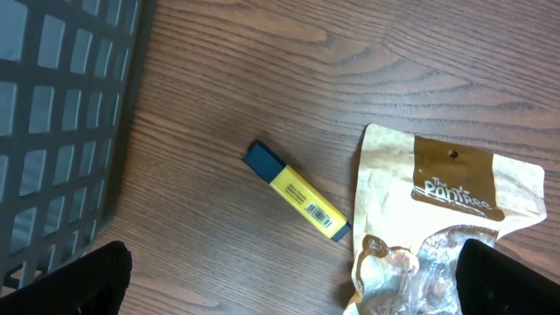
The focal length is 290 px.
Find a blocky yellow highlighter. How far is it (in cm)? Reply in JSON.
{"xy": [263, 161], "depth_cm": 25.1}
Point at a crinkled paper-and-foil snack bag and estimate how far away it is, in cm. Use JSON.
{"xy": [446, 192], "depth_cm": 22.5}
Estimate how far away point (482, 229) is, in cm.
22.2
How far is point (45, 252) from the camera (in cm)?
18.4
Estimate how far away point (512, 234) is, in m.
0.257
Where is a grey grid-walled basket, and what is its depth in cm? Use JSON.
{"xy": [73, 40], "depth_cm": 15.6}
